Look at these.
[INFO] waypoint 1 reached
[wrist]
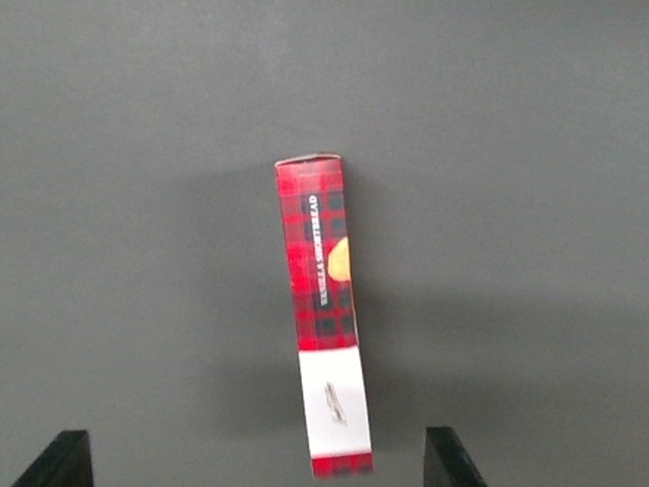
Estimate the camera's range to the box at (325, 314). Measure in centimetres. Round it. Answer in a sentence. Measured from the camera, the box at (325, 314) is 36cm away.
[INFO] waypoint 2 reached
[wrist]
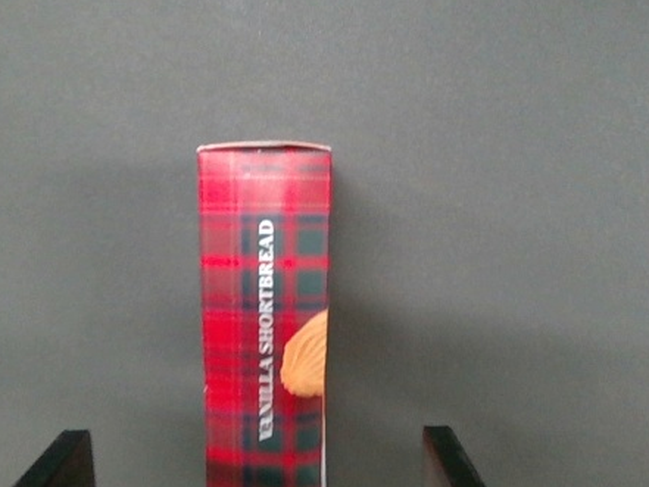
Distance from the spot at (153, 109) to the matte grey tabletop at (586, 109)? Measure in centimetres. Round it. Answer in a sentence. Measured point to point, the matte grey tabletop at (586, 109) and the spot at (153, 109) are 20cm apart.
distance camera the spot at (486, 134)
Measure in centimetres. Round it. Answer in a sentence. Looking through the camera, the spot at (486, 134) is about 27cm away.
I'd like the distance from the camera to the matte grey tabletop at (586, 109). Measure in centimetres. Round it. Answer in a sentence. The range from the camera to the matte grey tabletop at (586, 109) is 27cm.
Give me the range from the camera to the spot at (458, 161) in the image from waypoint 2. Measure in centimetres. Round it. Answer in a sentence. The spot at (458, 161) in the image from waypoint 2 lies at roughly 27cm from the camera.
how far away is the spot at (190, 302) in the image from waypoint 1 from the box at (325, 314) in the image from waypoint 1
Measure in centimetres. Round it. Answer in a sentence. As the crow flies, the box at (325, 314) in the image from waypoint 1 to the spot at (190, 302) in the image from waypoint 1 is 15cm.
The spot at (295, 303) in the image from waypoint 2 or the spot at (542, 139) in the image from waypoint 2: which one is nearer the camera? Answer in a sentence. Depth-wise, of the spot at (295, 303) in the image from waypoint 2 and the spot at (542, 139) in the image from waypoint 2, the nearer is the spot at (295, 303) in the image from waypoint 2.
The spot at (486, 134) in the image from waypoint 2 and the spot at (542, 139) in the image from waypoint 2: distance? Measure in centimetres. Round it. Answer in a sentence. From the spot at (486, 134) in the image from waypoint 2 to the spot at (542, 139) in the image from waypoint 2 it is 3cm.
